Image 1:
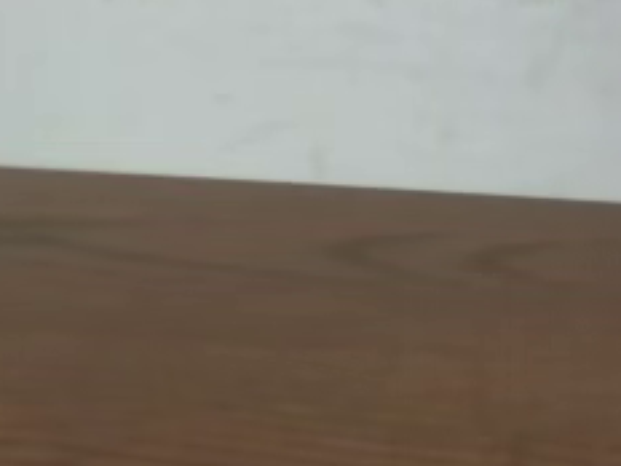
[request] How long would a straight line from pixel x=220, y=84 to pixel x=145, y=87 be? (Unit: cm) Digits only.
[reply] 5.0
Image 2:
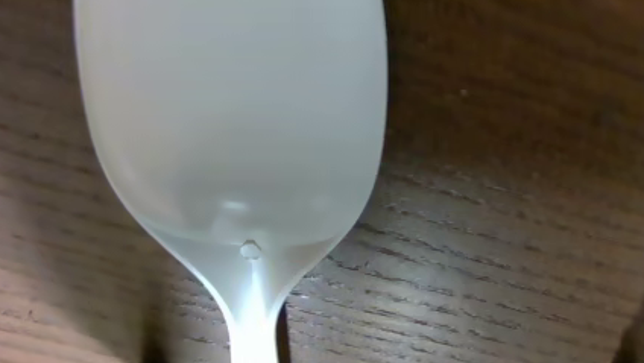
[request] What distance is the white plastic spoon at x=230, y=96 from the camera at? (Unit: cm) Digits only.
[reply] 6.4
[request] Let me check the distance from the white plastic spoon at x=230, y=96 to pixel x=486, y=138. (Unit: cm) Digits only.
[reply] 3.4
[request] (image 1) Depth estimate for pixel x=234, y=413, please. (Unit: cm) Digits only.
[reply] 39.1
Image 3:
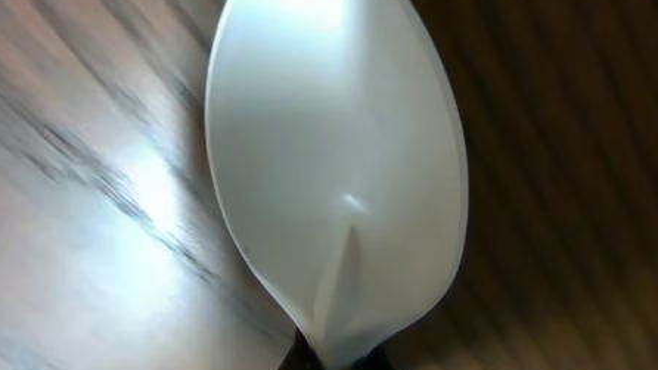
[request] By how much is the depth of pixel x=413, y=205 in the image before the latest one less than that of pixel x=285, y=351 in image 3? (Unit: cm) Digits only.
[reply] 2.1
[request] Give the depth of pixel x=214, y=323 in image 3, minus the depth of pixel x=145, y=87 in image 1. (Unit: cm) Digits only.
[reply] -50.7
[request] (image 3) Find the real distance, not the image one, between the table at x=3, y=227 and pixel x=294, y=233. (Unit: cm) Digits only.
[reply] 4.9
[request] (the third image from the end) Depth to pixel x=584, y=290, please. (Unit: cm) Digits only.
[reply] 49.4
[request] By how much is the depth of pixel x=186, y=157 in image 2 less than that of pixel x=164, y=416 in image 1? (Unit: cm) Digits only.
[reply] 31.9
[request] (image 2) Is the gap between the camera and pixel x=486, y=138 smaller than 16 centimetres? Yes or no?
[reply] yes
